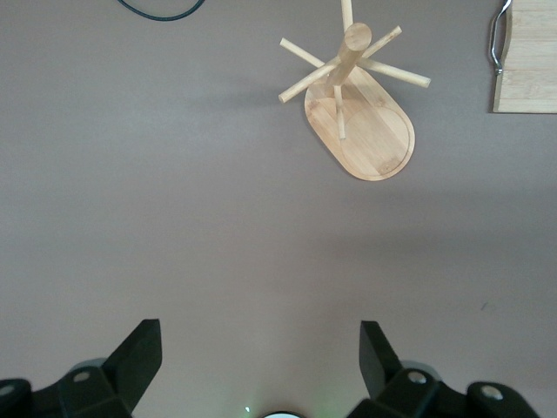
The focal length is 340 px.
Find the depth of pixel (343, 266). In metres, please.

approx. 0.640 m

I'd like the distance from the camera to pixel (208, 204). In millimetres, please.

approx. 630 mm

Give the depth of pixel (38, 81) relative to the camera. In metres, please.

approx. 0.603 m

